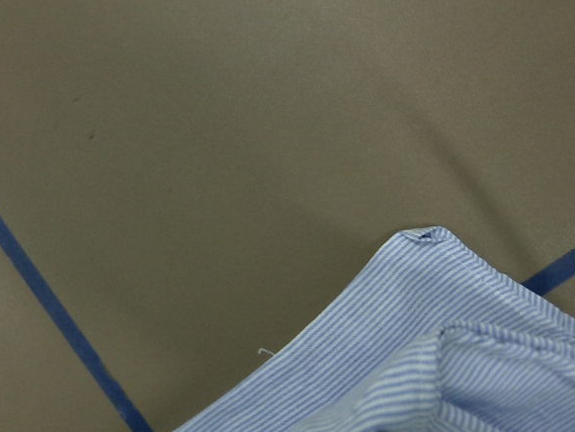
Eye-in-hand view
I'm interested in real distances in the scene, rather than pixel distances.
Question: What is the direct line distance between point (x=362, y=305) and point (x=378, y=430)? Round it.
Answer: 2 in

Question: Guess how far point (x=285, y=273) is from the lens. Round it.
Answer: 9 in

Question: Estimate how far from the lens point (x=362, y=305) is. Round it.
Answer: 8 in

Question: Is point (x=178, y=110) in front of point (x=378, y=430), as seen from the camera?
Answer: No

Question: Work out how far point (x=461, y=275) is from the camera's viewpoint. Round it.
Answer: 8 in

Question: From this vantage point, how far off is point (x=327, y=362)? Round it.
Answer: 8 in

